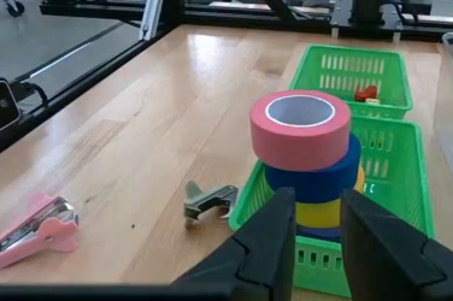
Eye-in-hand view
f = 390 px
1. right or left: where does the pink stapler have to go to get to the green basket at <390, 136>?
right
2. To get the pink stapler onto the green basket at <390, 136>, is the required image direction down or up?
up
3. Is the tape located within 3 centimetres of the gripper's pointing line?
yes
